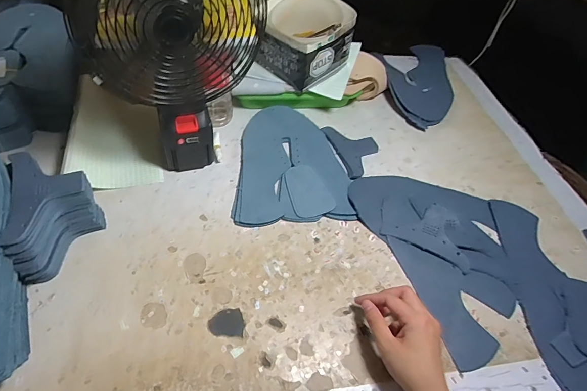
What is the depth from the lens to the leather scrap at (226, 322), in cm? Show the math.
Edge pixels: (207, 323), (245, 324)
True size across the line of sight ≈ 4.6 cm
Apparent size = √((245 - 207)² + (324 - 323)²) = 38 px
Focal length ≈ 360 px
Depth = focal length × true size / apparent size = 360 × 4.6 / 38 = 43.6 cm
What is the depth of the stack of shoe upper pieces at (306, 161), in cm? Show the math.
Edge pixels: (231, 212), (356, 212)
True size across the line of sight ≈ 20.9 cm
Apparent size = 356 - 231 = 125 px
Depth = focal length × true size / apparent size = 360 × 20.9 / 125 = 60.2 cm
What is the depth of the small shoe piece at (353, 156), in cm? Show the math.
Edge pixels: (326, 126), (357, 178)
True size across the line of sight ≈ 10.7 cm
Apparent size = √((357 - 326)² + (178 - 126)²) = 61 px
Depth = focal length × true size / apparent size = 360 × 10.7 / 61 = 63.1 cm
